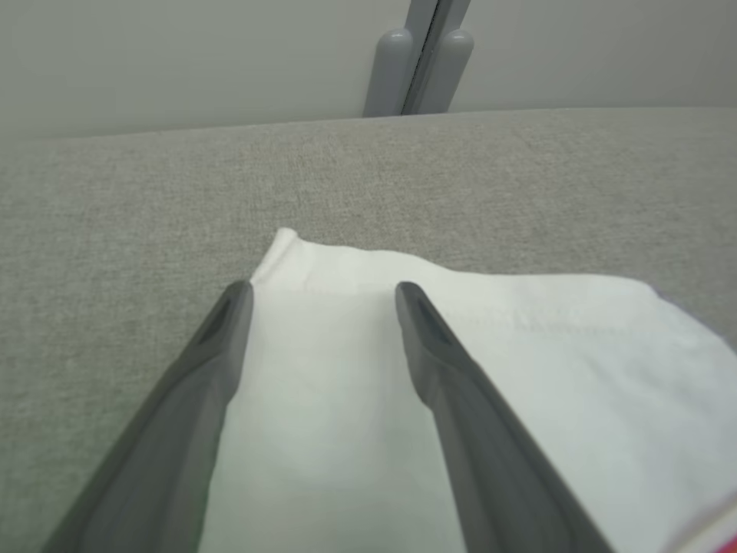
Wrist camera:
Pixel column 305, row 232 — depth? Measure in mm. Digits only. 137
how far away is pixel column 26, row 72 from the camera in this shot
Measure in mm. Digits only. 355
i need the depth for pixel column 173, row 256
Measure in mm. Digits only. 126
